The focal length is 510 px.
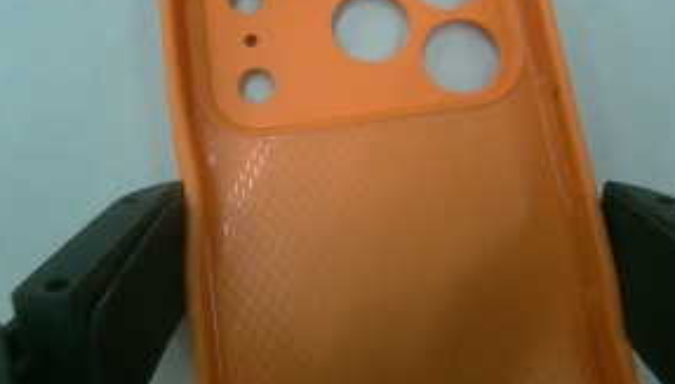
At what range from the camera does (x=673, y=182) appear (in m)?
0.103

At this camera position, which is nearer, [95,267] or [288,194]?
[95,267]

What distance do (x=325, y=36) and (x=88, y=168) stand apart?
2.13 inches

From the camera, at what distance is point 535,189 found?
0.285 ft

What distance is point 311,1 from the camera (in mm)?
93

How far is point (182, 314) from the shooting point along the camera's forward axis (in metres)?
0.085

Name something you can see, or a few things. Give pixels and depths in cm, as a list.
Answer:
- case (384,250): 8.6 cm

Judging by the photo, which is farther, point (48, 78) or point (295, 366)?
point (48, 78)

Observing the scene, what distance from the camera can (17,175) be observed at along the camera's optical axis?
3.98 inches

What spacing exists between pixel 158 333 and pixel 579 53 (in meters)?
0.100

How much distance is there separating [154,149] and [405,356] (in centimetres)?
6.3

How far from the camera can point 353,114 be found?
0.090m

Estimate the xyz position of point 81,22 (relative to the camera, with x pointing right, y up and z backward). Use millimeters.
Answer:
(-55, 36, -108)

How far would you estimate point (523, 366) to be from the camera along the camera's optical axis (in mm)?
83

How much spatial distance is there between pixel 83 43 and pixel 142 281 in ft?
0.202

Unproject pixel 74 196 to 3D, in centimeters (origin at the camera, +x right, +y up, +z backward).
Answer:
(-5.2, -0.1, -10.1)

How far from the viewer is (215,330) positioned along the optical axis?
8.3 centimetres

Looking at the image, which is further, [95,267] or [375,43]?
[375,43]
